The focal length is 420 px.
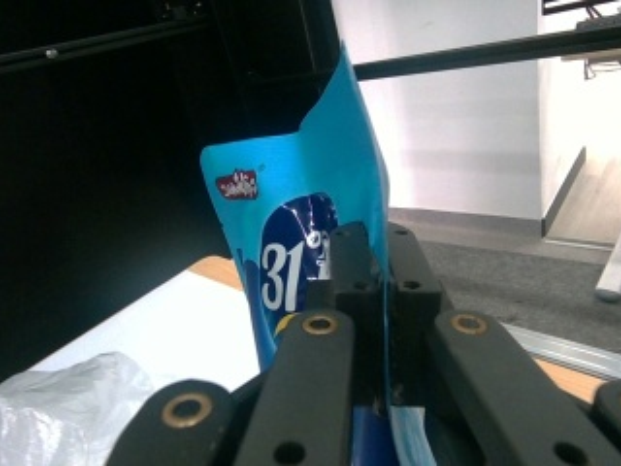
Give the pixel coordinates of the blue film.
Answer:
(311, 233)

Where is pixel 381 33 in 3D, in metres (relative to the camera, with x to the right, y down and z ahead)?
(0.272, -0.758, 1.589)

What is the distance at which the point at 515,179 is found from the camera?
5.038ft

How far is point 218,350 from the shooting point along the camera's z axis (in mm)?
469

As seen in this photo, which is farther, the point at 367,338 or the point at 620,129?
the point at 620,129

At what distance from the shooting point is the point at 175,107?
4.638ft

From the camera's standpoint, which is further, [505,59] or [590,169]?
[590,169]

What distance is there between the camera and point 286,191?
0.561 ft

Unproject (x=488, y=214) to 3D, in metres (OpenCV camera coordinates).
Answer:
(0.723, -0.075, 1.675)

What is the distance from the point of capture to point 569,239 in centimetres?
149.2

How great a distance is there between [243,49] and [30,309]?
1010 mm

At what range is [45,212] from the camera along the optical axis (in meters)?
1.20

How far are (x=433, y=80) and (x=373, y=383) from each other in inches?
64.73

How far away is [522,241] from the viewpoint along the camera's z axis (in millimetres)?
1548

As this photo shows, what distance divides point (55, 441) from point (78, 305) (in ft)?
3.81

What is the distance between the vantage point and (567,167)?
1.74m

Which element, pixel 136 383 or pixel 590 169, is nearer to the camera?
pixel 136 383

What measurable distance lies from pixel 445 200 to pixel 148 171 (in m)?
1.17
